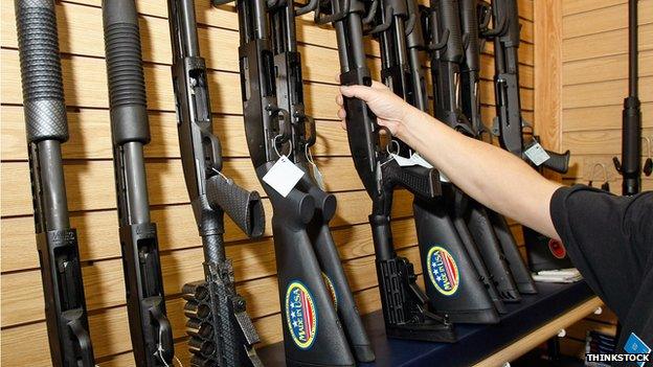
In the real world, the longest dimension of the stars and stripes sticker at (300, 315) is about 0.092 meters.
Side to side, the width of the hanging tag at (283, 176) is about 0.044 meters.
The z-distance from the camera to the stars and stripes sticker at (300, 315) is 1.194 meters.
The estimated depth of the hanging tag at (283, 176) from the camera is 1.185 meters.
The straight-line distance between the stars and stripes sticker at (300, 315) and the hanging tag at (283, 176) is 0.191 meters.
